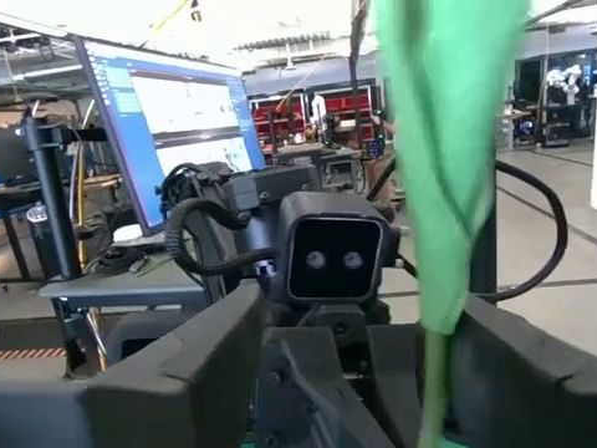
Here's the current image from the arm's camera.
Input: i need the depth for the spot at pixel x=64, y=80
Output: Roughly 513.2 centimeters
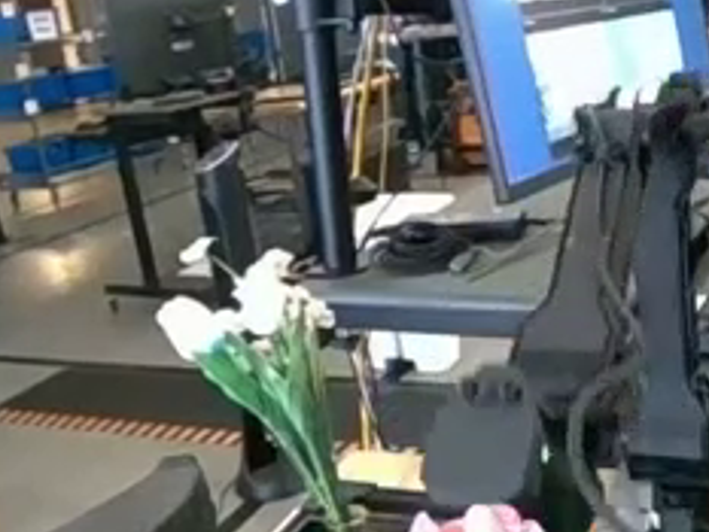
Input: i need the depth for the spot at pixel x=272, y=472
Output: Roughly 289.6 centimeters
